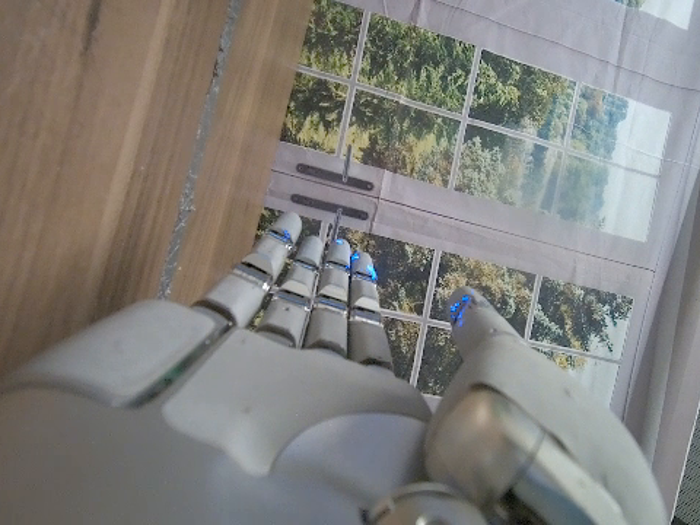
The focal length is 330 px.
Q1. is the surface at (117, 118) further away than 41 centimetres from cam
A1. no

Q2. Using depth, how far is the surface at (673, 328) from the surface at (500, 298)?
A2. Looks like 35.2 centimetres.

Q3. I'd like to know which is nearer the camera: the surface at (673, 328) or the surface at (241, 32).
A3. That's the surface at (241, 32).

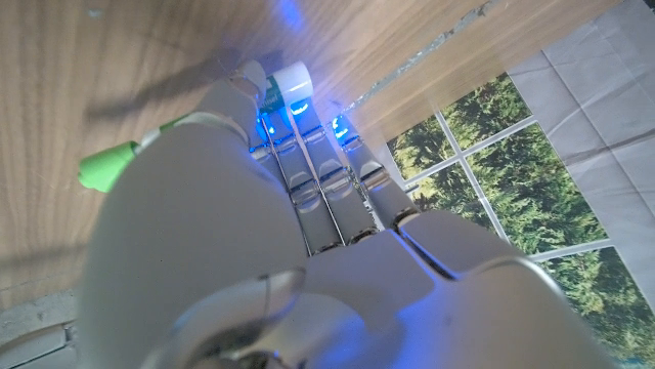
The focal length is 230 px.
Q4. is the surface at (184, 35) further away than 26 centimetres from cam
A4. no

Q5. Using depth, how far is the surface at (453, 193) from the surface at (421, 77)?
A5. Looks like 26.1 centimetres.

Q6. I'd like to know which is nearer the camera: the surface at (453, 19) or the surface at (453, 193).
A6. That's the surface at (453, 19).

